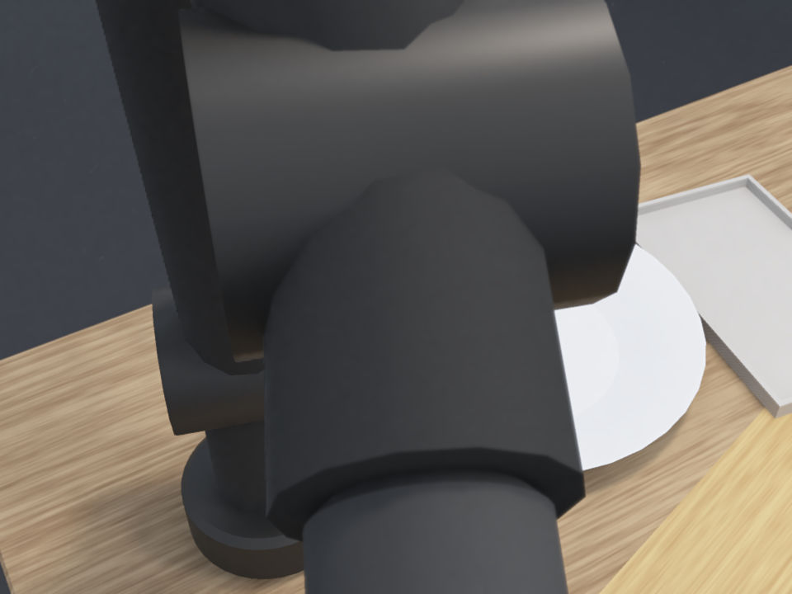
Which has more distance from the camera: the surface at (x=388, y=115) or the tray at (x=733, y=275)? The tray at (x=733, y=275)
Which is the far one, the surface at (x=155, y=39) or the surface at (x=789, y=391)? The surface at (x=789, y=391)
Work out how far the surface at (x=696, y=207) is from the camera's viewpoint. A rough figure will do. Roughly 73 cm
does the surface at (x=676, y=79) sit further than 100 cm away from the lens Yes
